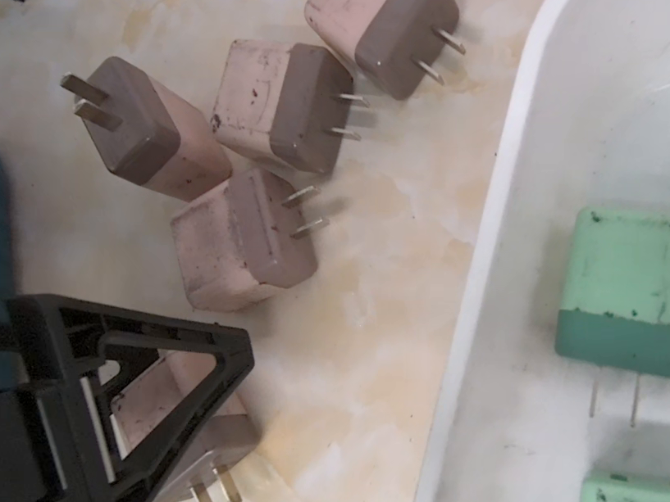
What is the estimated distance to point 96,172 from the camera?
312 mm

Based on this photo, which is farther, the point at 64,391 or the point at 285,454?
the point at 285,454

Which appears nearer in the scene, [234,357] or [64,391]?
[64,391]

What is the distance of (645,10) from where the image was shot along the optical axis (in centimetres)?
15.7

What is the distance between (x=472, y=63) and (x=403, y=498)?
0.530ft

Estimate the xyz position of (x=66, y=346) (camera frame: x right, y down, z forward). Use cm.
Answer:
(-6.5, 2.4, 15.8)

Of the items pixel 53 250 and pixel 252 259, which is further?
pixel 53 250

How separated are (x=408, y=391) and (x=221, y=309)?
0.281ft

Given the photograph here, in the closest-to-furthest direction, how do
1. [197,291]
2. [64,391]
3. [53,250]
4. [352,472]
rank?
[64,391], [352,472], [197,291], [53,250]

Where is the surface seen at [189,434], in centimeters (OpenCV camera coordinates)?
(-4.3, 5.3, 17.8)

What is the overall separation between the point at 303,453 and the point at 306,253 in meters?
0.076

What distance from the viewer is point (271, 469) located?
0.757 ft

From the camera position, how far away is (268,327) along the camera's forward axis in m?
0.246

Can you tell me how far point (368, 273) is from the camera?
0.228 m

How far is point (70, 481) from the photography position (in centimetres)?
14.8

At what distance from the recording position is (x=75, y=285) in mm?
303

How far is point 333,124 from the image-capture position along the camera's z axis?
0.239m

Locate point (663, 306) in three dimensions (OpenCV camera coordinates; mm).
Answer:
(96, 14, 145)

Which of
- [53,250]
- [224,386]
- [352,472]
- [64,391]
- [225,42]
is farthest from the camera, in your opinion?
[53,250]

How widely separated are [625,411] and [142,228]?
0.228 meters

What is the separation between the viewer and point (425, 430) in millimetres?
203

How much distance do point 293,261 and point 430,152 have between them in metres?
0.068

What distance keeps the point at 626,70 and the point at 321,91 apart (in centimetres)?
11.4
